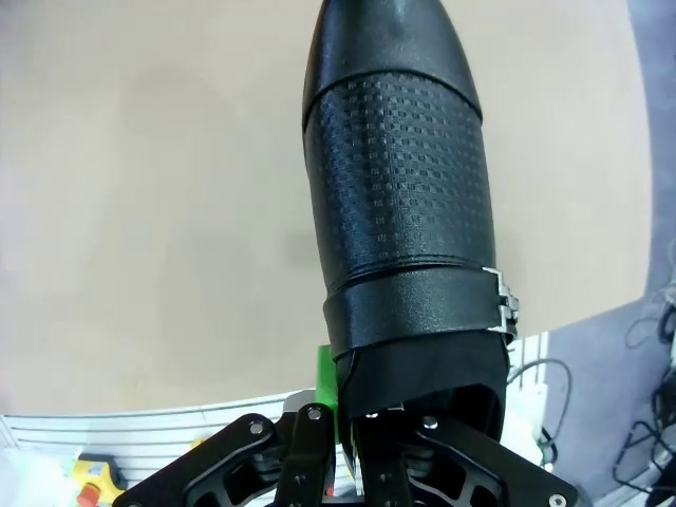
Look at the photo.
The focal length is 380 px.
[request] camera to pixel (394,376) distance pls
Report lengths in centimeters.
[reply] About 9.9 cm.
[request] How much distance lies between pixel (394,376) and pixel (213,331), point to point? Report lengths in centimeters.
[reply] Around 26.7 cm, point to point.
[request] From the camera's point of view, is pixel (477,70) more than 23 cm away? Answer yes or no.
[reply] yes
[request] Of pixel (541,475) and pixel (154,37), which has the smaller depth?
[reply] Going with pixel (541,475).
